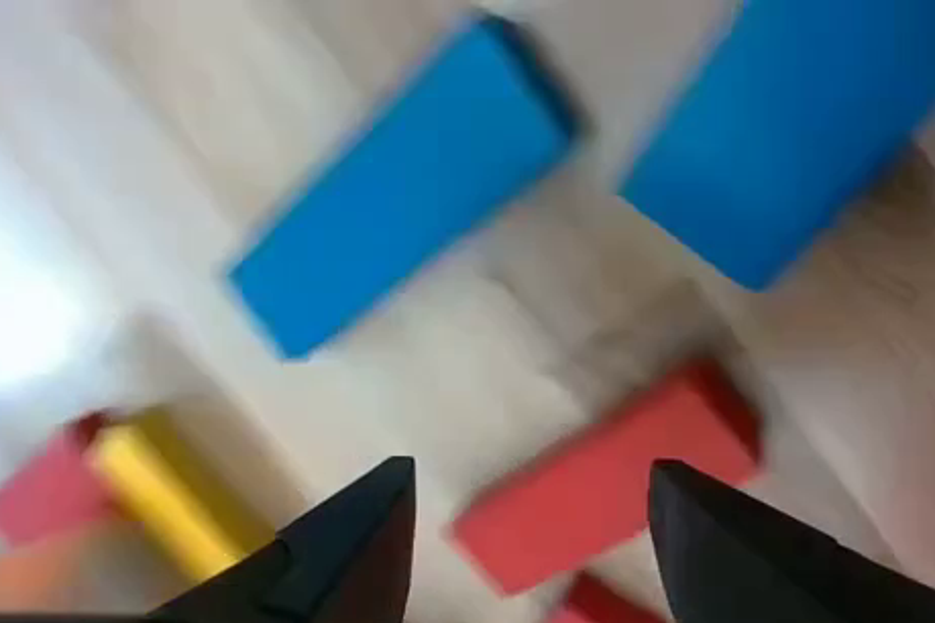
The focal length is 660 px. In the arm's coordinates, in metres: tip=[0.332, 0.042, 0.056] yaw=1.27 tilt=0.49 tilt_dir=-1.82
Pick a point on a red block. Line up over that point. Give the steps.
Red block: at (608, 479)
Where the gripper would land: (619, 390)
Error right in the picture: about 0.002 m
Error up in the picture: about -0.016 m
Picture right, in the arm's axes = (cos(yaw), sin(yaw)) = (cos(1.27), sin(1.27)) = (0.296, 0.955)
Picture up, in the arm's axes = (-sin(yaw), cos(yaw)) = (-0.955, 0.296)
Move = error right * picture right + error up * picture up = 0.002 * (0.296, 0.955) + (-0.016) * (-0.955, 0.296) = (0.016, -0.003) m
Target = tip + move = (0.332, 0.042) + (0.016, -0.003) = (0.348, 0.039) m
Length of the move = sqrt(0.016^2 + (-0.003)^2) = 0.016 m
Already lined up (within 0.02 m)? 0.016 < 0.02, so yes
